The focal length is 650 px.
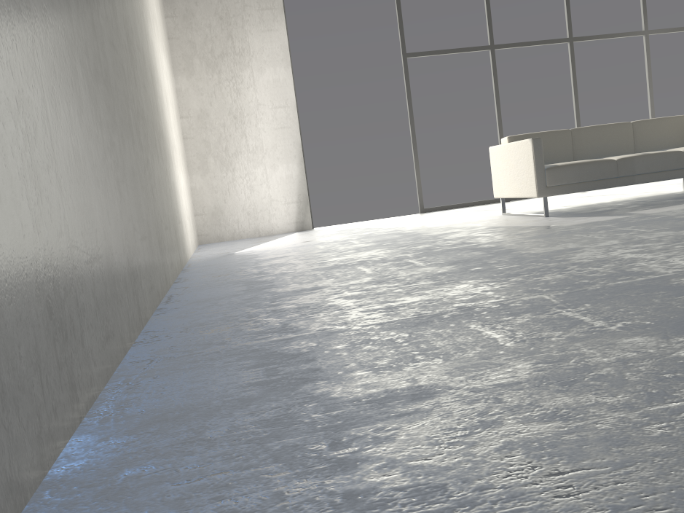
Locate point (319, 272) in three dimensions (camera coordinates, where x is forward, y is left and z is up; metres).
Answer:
(3.28, 0.11, -0.08)

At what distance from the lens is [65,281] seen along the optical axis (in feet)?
4.58

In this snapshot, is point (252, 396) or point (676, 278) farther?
point (676, 278)

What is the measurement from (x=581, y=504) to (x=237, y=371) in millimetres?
984

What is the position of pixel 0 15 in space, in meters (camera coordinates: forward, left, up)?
(1.20, 0.64, 0.45)

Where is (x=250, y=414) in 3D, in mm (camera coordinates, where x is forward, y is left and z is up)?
(1277, 181, -311)

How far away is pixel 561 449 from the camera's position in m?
0.95

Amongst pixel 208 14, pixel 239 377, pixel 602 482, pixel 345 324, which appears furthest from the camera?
pixel 208 14

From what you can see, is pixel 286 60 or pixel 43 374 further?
pixel 286 60

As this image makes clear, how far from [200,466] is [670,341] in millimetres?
1015

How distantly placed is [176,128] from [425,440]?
524cm

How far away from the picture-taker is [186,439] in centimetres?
118

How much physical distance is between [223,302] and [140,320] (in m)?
0.46

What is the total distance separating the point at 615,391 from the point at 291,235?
5282mm

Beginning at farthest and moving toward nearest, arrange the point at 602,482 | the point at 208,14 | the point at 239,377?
the point at 208,14 > the point at 239,377 > the point at 602,482

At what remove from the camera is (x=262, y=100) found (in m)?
6.68

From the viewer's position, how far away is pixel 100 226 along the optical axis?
1839mm

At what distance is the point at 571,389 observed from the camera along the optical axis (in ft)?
3.90

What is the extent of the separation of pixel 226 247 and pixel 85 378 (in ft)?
14.6

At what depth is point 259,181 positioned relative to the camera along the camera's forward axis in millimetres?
6745

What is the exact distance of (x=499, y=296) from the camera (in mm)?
2106

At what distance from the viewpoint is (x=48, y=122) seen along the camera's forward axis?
1434 mm

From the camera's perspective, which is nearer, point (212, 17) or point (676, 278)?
point (676, 278)
